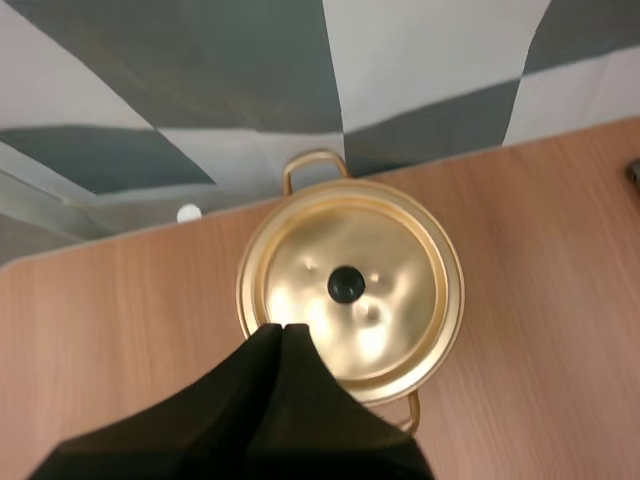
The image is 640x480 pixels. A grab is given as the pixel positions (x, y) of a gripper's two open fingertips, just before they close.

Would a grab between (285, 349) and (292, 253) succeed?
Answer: No

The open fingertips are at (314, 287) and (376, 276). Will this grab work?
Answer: Yes

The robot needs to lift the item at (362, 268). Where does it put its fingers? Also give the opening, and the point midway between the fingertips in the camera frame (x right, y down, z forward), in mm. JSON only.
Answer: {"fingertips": [[342, 336], [351, 241]], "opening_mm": 72, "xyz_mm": [15, 36, 291]}

